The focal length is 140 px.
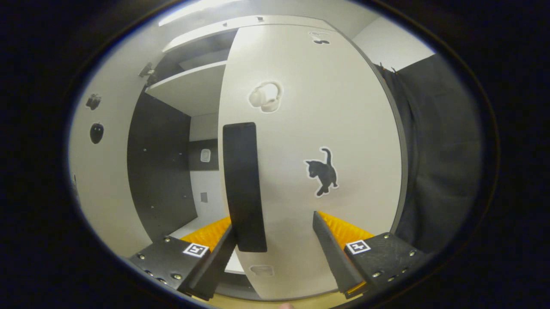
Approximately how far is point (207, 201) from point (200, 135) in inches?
10.28

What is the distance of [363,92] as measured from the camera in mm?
151

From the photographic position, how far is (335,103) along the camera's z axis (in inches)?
5.92

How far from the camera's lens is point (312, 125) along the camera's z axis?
0.490 ft

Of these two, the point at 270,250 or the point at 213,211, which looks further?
the point at 213,211

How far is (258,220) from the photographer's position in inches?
4.51

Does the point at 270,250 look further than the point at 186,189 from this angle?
No

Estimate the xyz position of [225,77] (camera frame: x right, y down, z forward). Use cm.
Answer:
(-7.1, -13.0, 15.5)

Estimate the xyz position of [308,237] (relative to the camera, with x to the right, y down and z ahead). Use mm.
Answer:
(41, 114, 143)

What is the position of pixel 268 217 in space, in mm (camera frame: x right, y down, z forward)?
(-8, 79, 145)

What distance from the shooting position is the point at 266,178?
0.15 m

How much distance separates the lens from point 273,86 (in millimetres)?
153

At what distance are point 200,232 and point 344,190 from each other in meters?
0.16

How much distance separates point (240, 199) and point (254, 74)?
0.18 m

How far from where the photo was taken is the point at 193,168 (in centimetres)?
41.0

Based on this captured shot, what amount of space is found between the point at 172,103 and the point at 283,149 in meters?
0.37

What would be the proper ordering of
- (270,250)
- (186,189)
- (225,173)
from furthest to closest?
(186,189), (270,250), (225,173)

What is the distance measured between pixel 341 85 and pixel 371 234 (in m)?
0.20

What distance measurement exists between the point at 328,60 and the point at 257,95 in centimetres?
14.0

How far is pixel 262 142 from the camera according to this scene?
149 mm

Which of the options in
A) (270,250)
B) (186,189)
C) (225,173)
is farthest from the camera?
(186,189)

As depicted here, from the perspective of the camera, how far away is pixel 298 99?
15.1cm
